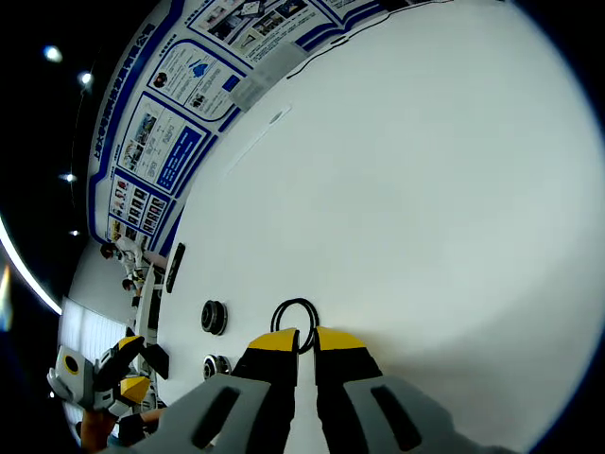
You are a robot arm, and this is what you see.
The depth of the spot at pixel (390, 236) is 12.1 cm.
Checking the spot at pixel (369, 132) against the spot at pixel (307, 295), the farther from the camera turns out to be the spot at pixel (369, 132).
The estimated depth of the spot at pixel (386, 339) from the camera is 9.5 cm.
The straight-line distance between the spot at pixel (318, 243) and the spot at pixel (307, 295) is 4.3 cm.
